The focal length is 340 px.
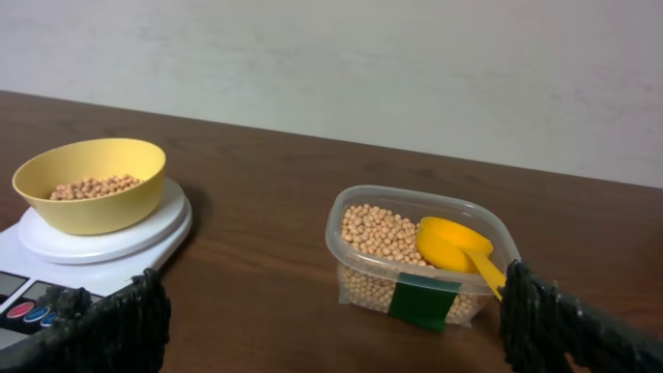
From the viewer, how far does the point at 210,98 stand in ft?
2.028

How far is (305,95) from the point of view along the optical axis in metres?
0.595

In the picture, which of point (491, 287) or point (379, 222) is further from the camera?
point (379, 222)

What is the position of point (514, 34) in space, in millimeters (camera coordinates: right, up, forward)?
(285, 230, 510)

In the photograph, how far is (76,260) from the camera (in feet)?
0.916

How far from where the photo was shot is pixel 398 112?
23.21 inches

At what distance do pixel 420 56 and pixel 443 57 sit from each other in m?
0.038

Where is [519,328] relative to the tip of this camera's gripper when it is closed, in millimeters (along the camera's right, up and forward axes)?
(47, -1, -13)

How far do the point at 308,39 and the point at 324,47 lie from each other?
0.096 ft

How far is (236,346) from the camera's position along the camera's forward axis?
26.1 cm

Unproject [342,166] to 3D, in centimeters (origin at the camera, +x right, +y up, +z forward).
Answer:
(2.2, 2.9, 53.7)

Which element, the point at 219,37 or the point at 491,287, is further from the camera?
the point at 219,37

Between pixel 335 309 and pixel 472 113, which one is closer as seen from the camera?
pixel 335 309

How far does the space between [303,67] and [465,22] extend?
0.264 metres

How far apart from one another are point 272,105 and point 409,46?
10.00 inches

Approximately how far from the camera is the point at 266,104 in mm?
611

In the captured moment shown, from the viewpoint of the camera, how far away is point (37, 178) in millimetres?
300

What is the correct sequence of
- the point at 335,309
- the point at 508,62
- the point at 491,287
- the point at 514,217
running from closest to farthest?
the point at 491,287
the point at 335,309
the point at 514,217
the point at 508,62

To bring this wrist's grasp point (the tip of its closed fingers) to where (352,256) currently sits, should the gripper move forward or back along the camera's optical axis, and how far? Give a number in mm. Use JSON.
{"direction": "forward", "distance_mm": 164}

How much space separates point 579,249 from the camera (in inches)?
16.11

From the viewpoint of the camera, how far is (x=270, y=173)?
19.63 inches

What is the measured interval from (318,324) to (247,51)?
1.522ft

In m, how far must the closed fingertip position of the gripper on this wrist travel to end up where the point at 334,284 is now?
0.237

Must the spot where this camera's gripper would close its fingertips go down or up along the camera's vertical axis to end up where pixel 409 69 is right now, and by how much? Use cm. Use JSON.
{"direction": "up", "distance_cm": 22.4}

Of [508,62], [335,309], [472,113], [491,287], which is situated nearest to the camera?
[491,287]

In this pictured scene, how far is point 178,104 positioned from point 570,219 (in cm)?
67.4

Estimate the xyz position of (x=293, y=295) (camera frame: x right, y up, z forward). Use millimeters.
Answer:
(-32, -102, 308)
